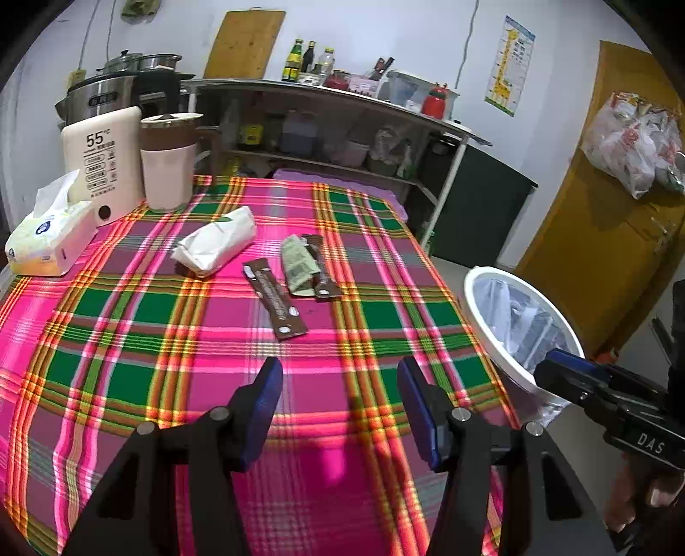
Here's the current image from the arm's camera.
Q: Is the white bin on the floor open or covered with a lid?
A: The white bin is open at the top.
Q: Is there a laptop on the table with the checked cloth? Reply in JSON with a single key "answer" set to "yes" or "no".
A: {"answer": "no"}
Q: The crumpled white paper bag at 216,246: more than 0.3m from the lens or not?
A: no
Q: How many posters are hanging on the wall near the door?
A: There is one poster on the wall near the door.
Q: Say how much deeper the green wrapper at 299,265 sits than the plaid tablecloth at 128,326.
A: 0.079m
Q: Distance from camera to the jug at 168,167: does it exceed 0.15m?
A: yes
